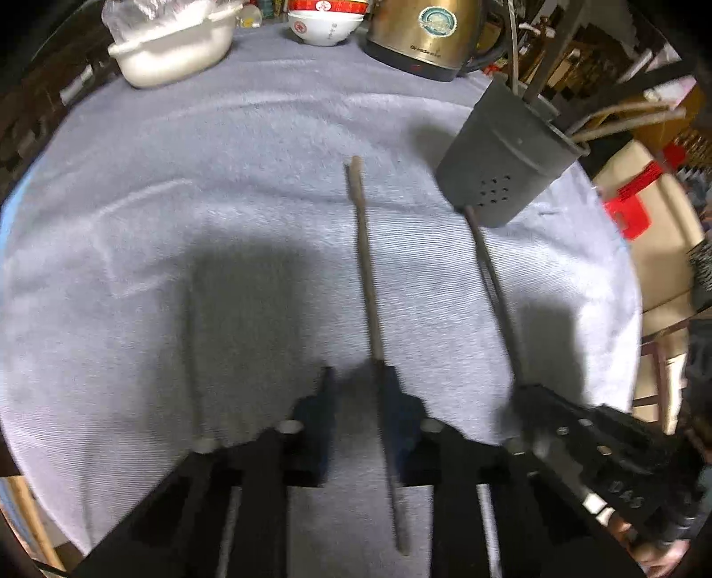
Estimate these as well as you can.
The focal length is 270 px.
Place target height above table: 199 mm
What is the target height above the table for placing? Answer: 199 mm
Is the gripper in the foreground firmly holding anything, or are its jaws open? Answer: Its jaws are open, not gripping anything
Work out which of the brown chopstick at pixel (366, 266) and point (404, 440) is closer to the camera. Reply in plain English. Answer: I'd say point (404, 440).
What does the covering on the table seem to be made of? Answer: Fabric
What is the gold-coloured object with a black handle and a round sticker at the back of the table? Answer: A kettle
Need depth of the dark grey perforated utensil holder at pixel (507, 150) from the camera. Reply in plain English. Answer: Its depth is about 12.5 centimetres.
